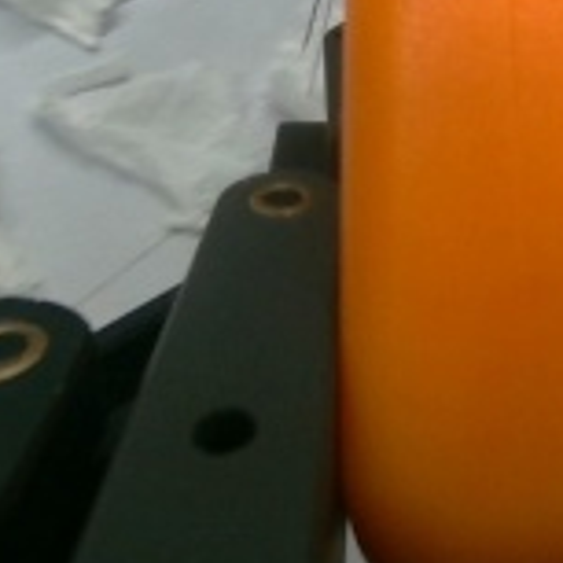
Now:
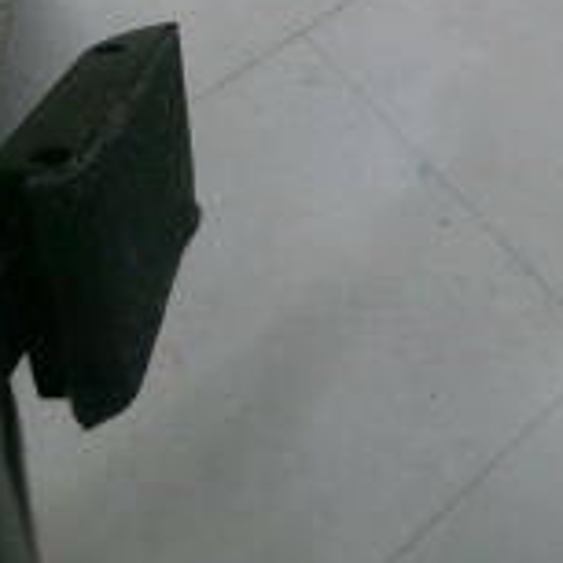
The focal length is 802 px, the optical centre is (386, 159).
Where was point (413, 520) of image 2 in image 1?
out of view
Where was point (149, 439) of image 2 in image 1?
out of view
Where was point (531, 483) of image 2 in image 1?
out of view
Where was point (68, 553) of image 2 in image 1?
out of view
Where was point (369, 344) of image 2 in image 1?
out of view
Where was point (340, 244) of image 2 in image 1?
out of view
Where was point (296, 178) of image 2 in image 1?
out of view
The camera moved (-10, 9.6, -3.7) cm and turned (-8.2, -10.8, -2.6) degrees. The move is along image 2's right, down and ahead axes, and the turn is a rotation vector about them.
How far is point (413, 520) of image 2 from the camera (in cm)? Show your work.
Match in image 1: out of view, so can't triangulate
Estimated depth ≈ 13.3 cm
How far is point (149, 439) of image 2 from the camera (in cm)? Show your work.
Match in image 1: out of view, so can't triangulate
Estimated depth ≈ 13.7 cm
